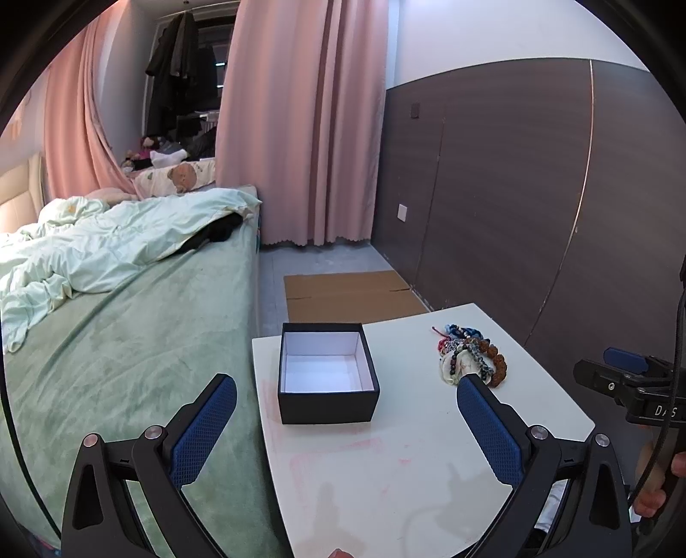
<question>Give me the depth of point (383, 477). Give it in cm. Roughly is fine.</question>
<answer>22 centimetres</answer>
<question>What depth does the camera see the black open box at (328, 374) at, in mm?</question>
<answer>341 millimetres</answer>
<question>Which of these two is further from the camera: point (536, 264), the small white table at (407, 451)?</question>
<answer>point (536, 264)</answer>
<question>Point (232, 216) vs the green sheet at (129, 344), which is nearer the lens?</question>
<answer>the green sheet at (129, 344)</answer>
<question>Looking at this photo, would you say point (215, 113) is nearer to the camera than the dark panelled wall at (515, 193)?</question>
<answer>no</answer>
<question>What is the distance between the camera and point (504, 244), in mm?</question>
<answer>785 millimetres</answer>
